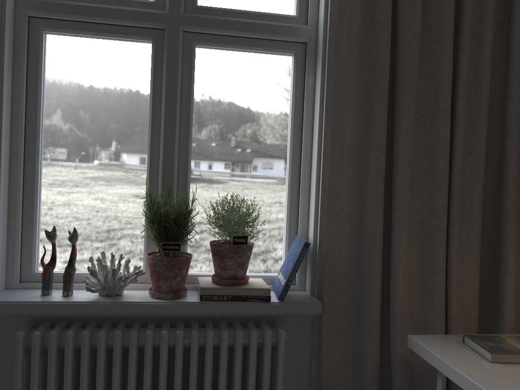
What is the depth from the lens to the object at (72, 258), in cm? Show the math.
Opposite edges: (75, 228), (66, 296)
Physical size parallel to the image plane ~ 22.6 cm
Size in pixels = sqrt((75 - 66)**2 + (296 - 228)**2) = 69 px
Focal length ~ 450 px
Distance = focal length * physical size / size in pixels = 450 * 22.6 / 69 = 147.4 cm
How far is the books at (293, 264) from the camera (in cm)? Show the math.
Opposite edges: (303, 239), (276, 296)
Physical size parallel to the image plane ~ 22.6 cm
Size in pixels = sqrt((303 - 276)**2 + (296 - 239)**2) = 63 px
Distance = focal length * physical size / size in pixels = 450 * 22.6 / 63 = 161.4 cm
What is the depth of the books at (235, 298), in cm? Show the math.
Opposite edges: (199, 298), (270, 299)
Physical size parallel to the image plane ~ 24.7 cm
Size in pixels = sqrt((270 - 199)**2 + (299 - 298)**2) = 71 px
Distance = focal length * physical size / size in pixels = 450 * 24.7 / 71 = 156.5 cm
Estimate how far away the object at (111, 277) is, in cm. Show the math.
Opposite edges: (88, 272), (144, 272)
Physical size parallel to the image plane ~ 18.8 cm
Size in pixels = 144 - 88 = 56 px
Distance = focal length * physical size / size in pixels = 450 * 18.8 / 56 = 151.1 cm
